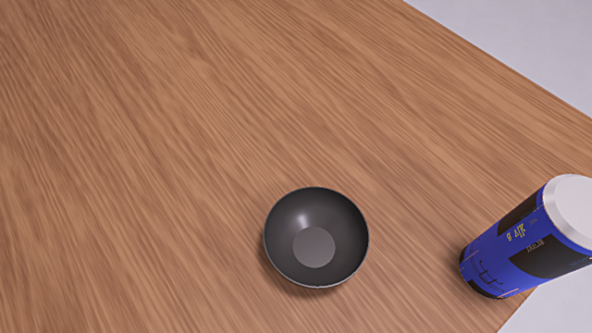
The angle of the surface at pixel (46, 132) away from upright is 90 degrees.
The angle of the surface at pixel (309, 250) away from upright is 90 degrees.
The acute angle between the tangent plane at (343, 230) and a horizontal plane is 35 degrees.
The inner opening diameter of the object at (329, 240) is 3.6 inches.
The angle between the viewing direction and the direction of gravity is 33 degrees.
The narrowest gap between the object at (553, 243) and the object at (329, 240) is 3.5 inches.
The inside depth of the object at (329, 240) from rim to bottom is 1.4 inches.
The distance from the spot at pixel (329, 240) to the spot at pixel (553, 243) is 6.9 inches.
